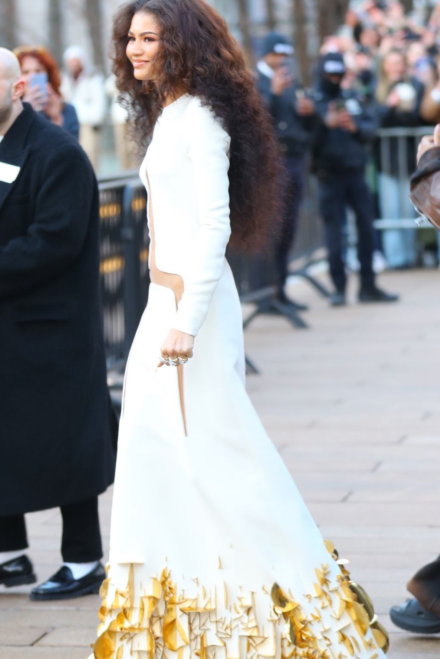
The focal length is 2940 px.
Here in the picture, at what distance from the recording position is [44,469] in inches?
390

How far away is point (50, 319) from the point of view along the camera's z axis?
9896mm

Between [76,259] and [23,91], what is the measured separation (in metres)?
0.61

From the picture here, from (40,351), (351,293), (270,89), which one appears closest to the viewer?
(40,351)

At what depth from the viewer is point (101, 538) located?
36.1 feet

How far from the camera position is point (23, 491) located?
9.88m

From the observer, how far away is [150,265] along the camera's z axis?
8.16 metres

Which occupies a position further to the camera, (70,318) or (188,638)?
(70,318)

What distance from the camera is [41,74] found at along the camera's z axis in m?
15.3

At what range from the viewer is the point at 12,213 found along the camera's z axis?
32.5 ft

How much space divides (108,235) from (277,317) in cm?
696

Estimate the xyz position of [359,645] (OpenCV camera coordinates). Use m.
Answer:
(0.37, 0.85, 7.88)

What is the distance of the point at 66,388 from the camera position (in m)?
9.97

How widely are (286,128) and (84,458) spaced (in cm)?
1327

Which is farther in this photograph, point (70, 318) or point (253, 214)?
point (70, 318)

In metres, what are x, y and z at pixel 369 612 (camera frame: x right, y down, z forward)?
(0.41, 0.78, 8.06)

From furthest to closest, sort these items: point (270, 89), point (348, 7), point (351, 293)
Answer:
point (348, 7)
point (351, 293)
point (270, 89)

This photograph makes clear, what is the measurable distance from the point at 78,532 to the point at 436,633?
166 cm

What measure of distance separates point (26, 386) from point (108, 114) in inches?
1356

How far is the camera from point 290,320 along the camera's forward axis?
76.4ft

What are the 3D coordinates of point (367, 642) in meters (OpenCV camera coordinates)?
(0.40, 0.84, 7.93)

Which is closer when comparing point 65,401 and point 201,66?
point 201,66

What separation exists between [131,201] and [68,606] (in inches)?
315
